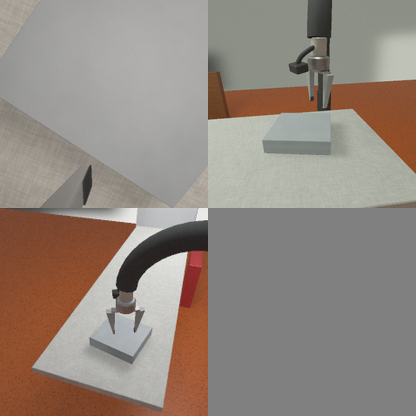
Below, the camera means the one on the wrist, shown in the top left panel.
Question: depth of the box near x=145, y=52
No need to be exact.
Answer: 169mm.

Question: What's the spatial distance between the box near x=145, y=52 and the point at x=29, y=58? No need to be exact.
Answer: 94mm.

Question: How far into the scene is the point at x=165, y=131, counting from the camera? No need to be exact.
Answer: 182mm.

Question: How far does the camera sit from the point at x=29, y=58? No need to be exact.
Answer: 184mm.

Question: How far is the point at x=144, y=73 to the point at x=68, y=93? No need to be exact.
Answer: 67mm.

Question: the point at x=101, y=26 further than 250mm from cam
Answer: No.

